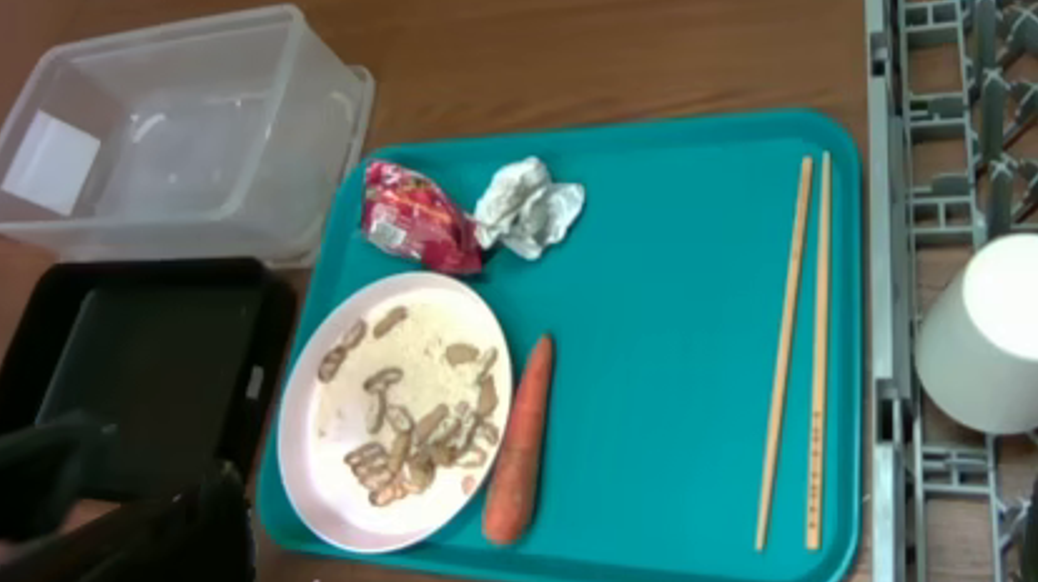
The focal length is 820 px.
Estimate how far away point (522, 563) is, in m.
0.485
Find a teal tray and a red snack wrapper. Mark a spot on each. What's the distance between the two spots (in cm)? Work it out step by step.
Teal tray: pixel (650, 297), depth ≈ 53.3 cm
Red snack wrapper: pixel (417, 224), depth ≈ 60.8 cm
Gap in the image plane ≈ 17.9 cm
Depth gap = 60.8 - 53.3 = 7.5 cm
Total distance = √(gap in the image plane² + depth gap²) = √(17.9² + 7.5²) = 19.4 cm
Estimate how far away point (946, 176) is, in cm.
47.6
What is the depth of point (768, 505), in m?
0.449
